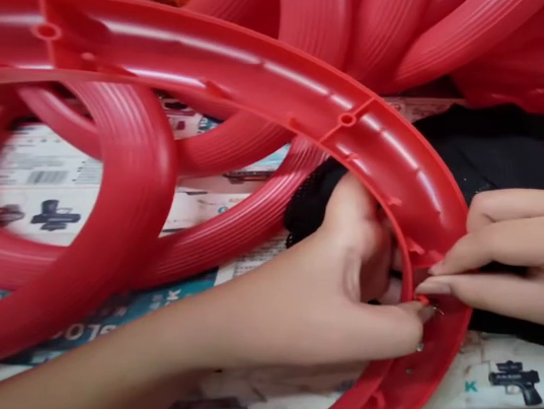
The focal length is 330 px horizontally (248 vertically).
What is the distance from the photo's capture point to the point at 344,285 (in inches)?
5.46

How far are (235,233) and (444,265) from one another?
158 millimetres

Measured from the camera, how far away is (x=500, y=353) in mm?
189

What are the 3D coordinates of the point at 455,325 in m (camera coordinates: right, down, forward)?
(0.088, 0.084, 0.157)

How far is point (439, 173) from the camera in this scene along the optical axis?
0.451ft

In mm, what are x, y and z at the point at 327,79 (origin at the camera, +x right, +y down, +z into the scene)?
(19, -67, 132)

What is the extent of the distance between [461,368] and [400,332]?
0.408 feet

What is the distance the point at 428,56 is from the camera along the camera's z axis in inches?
6.65

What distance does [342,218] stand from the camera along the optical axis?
0.481ft

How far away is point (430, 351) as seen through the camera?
16.2cm

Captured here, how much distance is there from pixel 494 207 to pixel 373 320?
0.074 metres

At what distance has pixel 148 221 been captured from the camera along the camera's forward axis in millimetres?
264

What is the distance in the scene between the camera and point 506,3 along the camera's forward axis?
125 mm

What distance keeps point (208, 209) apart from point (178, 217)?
0.022m

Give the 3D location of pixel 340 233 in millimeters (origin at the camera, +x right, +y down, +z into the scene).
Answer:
(27, 17, 143)

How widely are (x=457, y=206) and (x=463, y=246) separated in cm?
3.1

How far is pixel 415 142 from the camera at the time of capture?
13.5 cm
